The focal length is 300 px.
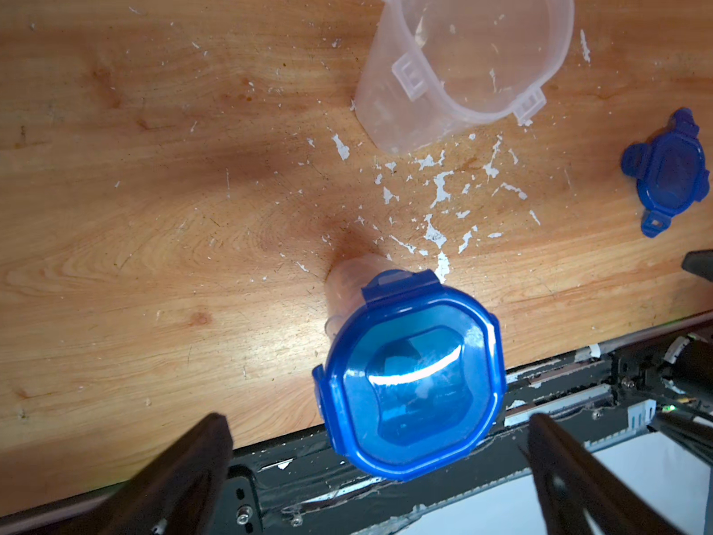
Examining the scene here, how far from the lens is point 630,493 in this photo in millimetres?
61

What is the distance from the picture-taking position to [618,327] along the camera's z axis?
0.330 m

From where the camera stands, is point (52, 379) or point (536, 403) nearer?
point (52, 379)

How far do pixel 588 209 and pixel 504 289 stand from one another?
121 millimetres

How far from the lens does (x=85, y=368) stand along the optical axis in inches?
9.78

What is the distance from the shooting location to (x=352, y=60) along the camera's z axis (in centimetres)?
23.8

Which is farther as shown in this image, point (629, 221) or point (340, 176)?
point (629, 221)

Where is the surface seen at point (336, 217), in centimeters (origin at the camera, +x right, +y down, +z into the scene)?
(-1.6, -4.1, 25.8)

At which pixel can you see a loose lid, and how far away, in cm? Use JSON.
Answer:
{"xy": [665, 171], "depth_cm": 29.6}

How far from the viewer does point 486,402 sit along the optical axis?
0.144m

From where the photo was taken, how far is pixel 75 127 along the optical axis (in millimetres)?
220

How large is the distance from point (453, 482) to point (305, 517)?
15.7cm

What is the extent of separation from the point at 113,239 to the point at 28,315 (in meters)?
0.077

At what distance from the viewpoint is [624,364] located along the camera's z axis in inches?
13.22

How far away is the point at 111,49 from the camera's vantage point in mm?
214

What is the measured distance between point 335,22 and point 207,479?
0.277m

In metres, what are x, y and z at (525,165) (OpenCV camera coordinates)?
(0.165, -0.093, 0.278)
